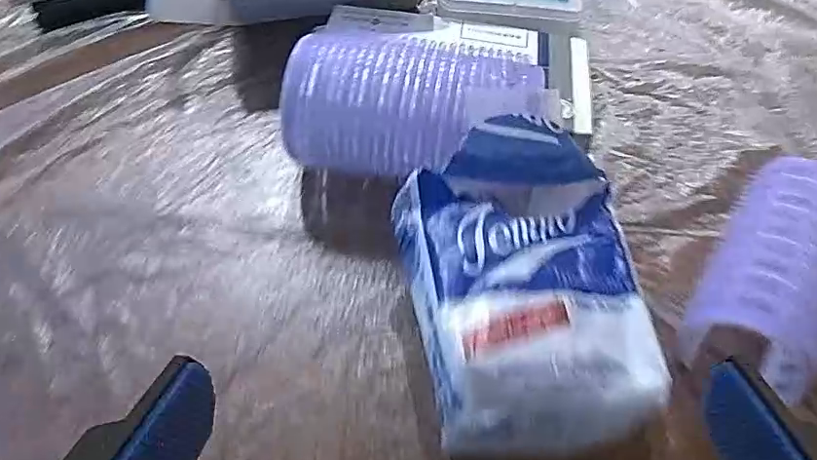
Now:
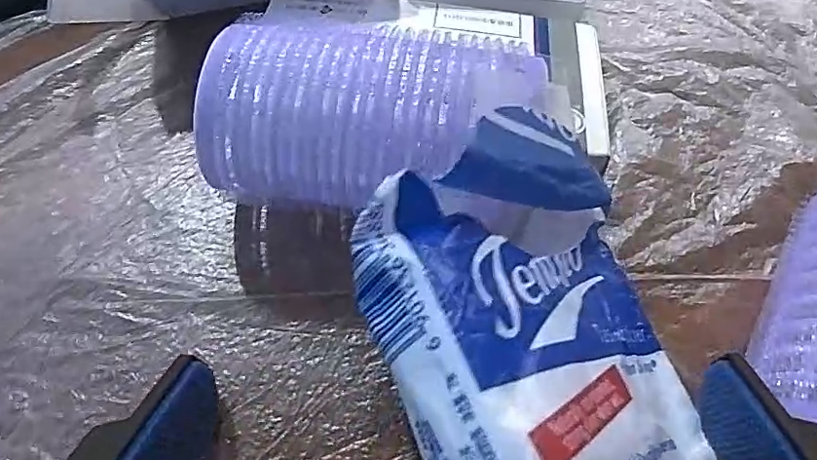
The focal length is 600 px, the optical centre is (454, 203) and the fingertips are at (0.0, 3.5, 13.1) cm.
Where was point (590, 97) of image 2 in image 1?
[579, 96]
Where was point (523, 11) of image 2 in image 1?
[530, 27]
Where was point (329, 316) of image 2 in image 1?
[373, 248]
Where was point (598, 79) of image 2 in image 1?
[587, 82]
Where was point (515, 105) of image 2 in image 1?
[507, 113]
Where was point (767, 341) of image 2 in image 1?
[713, 278]
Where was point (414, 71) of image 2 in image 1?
[446, 76]
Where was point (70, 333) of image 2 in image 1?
[164, 257]
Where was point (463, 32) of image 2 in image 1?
[482, 44]
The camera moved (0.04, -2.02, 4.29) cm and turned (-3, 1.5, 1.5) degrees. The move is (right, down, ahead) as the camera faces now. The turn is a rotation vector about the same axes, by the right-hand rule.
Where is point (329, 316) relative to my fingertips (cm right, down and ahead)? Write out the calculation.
Match in image 1: (373, 248)
Lens distortion: small
With the camera's turn undone = (373, 248) rotated by (3, -1.5, -1.5) degrees = (358, 219)
Shift in y = 219 - 316 = -97 px
Pixels from centre = 219 - 203 = 16 px
Depth = (focal length · move down - pixels from centre · move ahead) / shift = (600 · (-2.02) - 16 · 4.29) / (-97) = (-1212 - 68.64) / (-97) = -1280.64 / (-97) = 13.2 cm
Right of the camera = (x - centre x) · depth / focal length = (329 - 454) · 13.2 / 600 = -2.8 cm
Down from the camera = (y - centre y) · depth / focal length = (316 - 203) · 13.2 / 600 = 2.5 cm
From the fingertips = (right, down, depth) - fingertips = (-2.8, 2.5, 13.2) - (0.0, 3.5, 13.1) = (-2.8, -1.0, 0.1) cm
If I closed now, would that point be between the fingertips? maybe
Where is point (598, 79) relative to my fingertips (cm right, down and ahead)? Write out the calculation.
Match in image 1: (587, 82)
Lens distortion: small
With the camera's turn undone = (587, 82) rotated by (3, -1.5, -1.5) degrees = (568, 46)
Shift in y = 46 - 79 = -33 px
Pixels from centre = 46 - 203 = -157 px
Depth = (focal length · move down - pixels from centre · move ahead) / shift = (600 · (-2.02) - (-157) · 4.29) / (-33) = (-1212 - (-673.53)) / (-33) = -538.47 / (-33) = 16.3 cm
Right of the camera ≈ 4.0 cm
Down from the camera ≈ -3.5 cm
From the fingertips = (right, down, depth) - fingertips = (4.0, -3.5, 16.3) - (0.0, 3.5, 13.1) = (4.0, -7.0, 3.2) cm
If I closed now, would that point be between the fingertips? no
